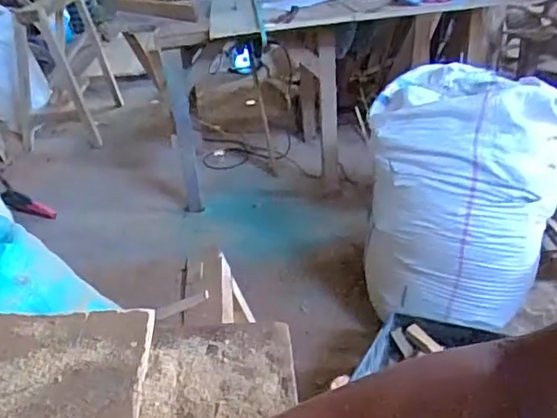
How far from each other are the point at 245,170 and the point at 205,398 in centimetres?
199.2

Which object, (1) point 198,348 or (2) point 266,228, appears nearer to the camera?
(1) point 198,348

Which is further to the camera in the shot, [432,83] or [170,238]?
[170,238]

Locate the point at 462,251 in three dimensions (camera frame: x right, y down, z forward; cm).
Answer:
(44.4, 10.5, 141.2)

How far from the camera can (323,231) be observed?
2.140 meters

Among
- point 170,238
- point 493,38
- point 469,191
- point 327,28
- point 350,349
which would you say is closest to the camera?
point 469,191

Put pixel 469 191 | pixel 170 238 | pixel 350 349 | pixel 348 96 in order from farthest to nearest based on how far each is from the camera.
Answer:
pixel 348 96, pixel 170 238, pixel 350 349, pixel 469 191

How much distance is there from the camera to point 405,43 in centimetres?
265.3

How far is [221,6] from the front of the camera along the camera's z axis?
2.212 m

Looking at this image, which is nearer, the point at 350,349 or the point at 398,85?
the point at 398,85

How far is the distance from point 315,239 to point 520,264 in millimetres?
798

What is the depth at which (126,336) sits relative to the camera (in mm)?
503

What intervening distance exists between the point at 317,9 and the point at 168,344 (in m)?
1.560

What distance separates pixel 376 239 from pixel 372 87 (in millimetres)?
1536

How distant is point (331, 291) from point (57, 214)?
113.9 centimetres

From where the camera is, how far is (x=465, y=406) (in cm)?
35.0

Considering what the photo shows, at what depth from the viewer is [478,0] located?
1782mm

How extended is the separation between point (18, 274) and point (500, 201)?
1096mm

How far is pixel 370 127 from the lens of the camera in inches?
55.34

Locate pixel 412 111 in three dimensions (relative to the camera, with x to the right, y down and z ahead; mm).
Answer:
(313, -228, 1368)

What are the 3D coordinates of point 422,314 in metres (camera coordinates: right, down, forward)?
(0.368, 0.271, 1.487)

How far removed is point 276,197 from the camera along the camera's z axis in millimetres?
2240

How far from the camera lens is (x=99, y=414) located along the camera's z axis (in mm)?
422
